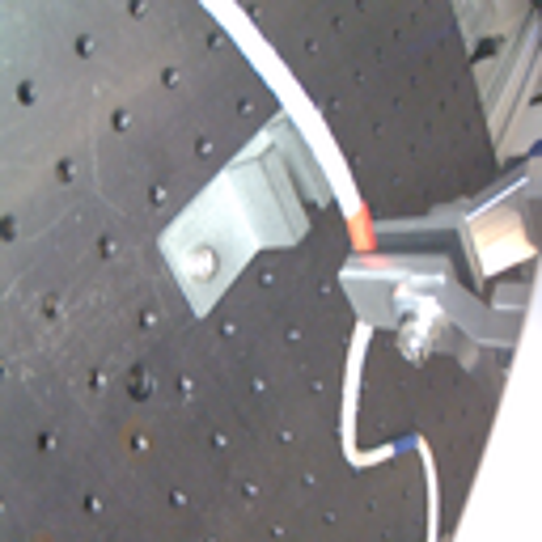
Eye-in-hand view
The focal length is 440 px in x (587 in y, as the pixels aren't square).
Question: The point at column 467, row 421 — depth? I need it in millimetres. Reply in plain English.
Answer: The image puts the point at column 467, row 421 at a depth of 304mm.

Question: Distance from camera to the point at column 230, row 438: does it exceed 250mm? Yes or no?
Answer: No

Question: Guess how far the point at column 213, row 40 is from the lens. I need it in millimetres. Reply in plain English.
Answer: The scene depth at the point at column 213, row 40 is 176mm.

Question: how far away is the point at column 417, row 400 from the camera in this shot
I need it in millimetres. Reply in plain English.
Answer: The camera's distance to the point at column 417, row 400 comes out to 261mm.

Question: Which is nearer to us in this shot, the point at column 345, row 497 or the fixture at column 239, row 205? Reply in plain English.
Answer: Of the point at column 345, row 497 and the fixture at column 239, row 205, the camera is closer to the fixture at column 239, row 205.

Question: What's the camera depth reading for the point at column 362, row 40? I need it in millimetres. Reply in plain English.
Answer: Seen from the camera, the point at column 362, row 40 lies at a depth of 230mm.

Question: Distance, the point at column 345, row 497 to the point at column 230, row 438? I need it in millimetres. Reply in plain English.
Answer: The segment joining the point at column 345, row 497 and the point at column 230, row 438 has a length of 81mm.

